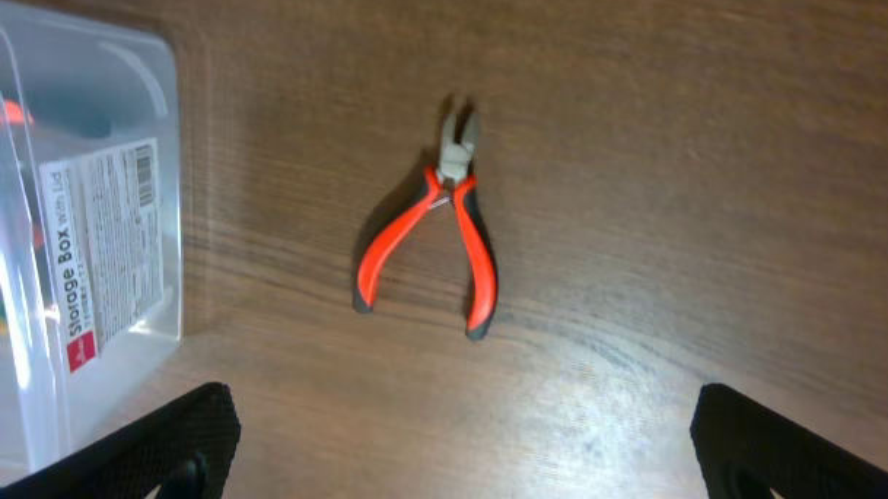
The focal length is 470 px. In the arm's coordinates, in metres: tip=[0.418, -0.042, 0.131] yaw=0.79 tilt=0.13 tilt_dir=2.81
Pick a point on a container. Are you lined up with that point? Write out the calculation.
Container: pixel (89, 111)
Spot straight below the gripper: (480, 223)
Error right in the picture: about -0.189 m
Error up in the picture: about 0.049 m
Picture right, in the arm's axes = (cos(yaw), sin(yaw)) = (cos(0.79), sin(0.79)) = (0.704, 0.710)
Picture up, in the arm's axes = (-sin(yaw), cos(yaw)) = (-0.710, 0.704)
Move = error right * picture right + error up * picture up = -0.189 * (0.704, 0.710) + 0.049 * (-0.710, 0.704) = (-0.168, -0.100) m
New position = tip + move = (0.418, -0.042) + (-0.168, -0.100) = (0.250, -0.142) m
Length of the move = sqrt((-0.168)^2 + (-0.100)^2) = 0.196 m
Lined up (within 0.02 m)? 0.196 >= 0.02, so no
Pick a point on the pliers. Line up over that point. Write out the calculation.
Pliers: pixel (448, 180)
Spot straight below the gripper: (480, 223)
Error right in the picture: about -0.014 m
Error up in the picture: about 0.020 m
Picture right, in the arm's axes = (cos(yaw), sin(yaw)) = (cos(0.79), sin(0.79)) = (0.704, 0.710)
Picture up, in the arm's axes = (-sin(yaw), cos(yaw)) = (-0.710, 0.704)
Move = error right * picture right + error up * picture up = -0.014 * (0.704, 0.710) + 0.020 * (-0.710, 0.704) = (-0.024, 0.004) m
New position = tip + move = (0.418, -0.042) + (-0.024, 0.004) = (0.394, -0.038) m
Length of the move = sqrt((-0.024)^2 + 0.004^2) = 0.024 m
Already lined up (within 0.02 m)? 0.024 >= 0.02, so no
